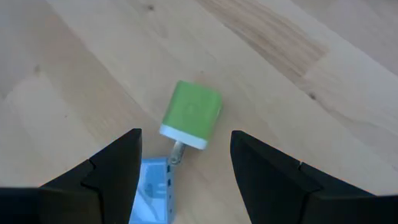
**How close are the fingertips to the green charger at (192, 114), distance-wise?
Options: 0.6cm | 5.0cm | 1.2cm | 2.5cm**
5.0cm

